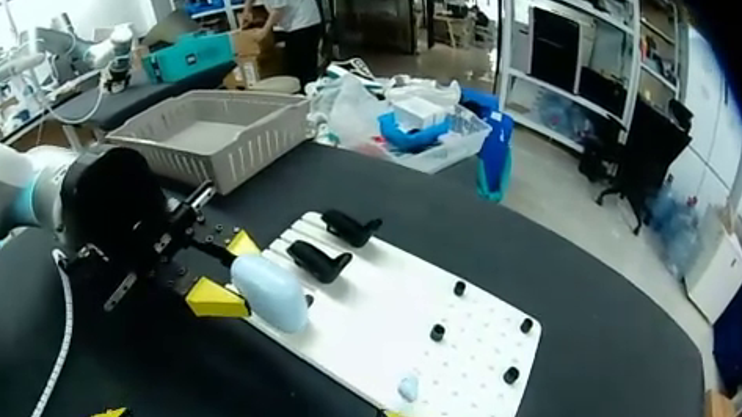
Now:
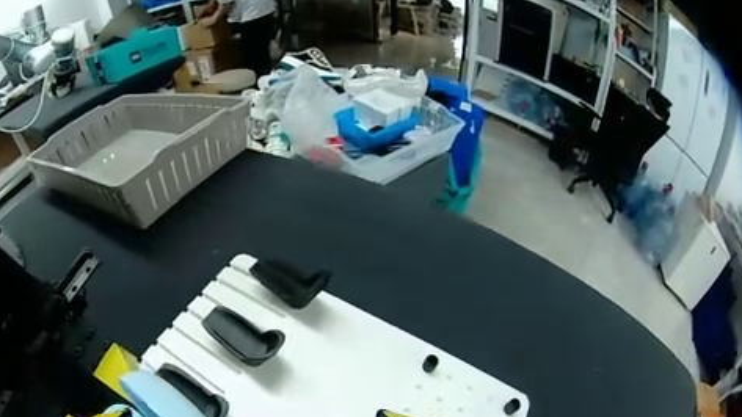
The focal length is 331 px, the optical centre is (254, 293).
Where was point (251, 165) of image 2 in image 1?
[312, 152]
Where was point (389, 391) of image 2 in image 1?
[428, 308]
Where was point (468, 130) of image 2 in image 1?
[497, 138]
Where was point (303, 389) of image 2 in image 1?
[364, 302]
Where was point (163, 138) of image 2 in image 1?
[231, 127]
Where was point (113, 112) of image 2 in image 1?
[183, 104]
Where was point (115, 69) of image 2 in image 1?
[171, 70]
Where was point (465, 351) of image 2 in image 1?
[488, 287]
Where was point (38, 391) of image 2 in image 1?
[169, 269]
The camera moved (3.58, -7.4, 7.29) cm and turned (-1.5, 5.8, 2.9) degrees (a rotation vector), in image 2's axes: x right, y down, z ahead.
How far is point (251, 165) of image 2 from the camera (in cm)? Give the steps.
Match in image 1: (312, 152)
Lens distortion: too large to triangulate
Depth ≈ 44.1 cm
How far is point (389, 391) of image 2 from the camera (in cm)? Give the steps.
Match in image 1: (428, 308)
Lens distortion: too large to triangulate
Depth ≈ 22.0 cm
